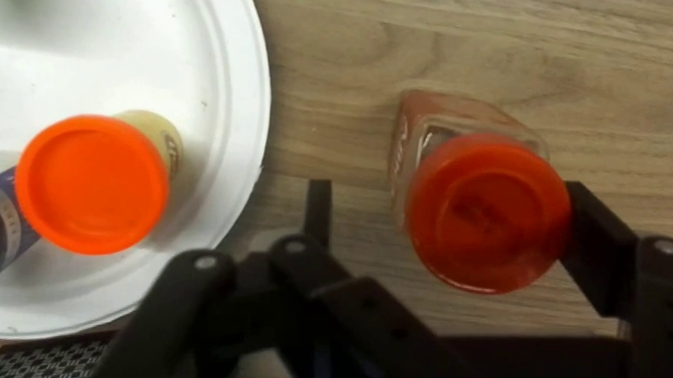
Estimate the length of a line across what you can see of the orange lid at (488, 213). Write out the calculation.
Physical size ~ 3.8 cm
Edge pixels: (456, 285), (519, 144)
Apparent size = sqrt((519 - 456)**2 + (285 - 144)**2) = 154 px
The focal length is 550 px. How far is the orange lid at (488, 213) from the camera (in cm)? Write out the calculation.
Distance from the camera = focal length * physical size / apparent size = 550 * 3.8 / 154 = 13.6 cm
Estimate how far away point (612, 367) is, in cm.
8.8
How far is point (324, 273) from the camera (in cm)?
11.1
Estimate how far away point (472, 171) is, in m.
0.13
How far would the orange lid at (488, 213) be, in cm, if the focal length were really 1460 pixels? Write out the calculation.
Distance from the camera = focal length * physical size / apparent size = 1460 * 3.8 / 154 = 36.0 cm
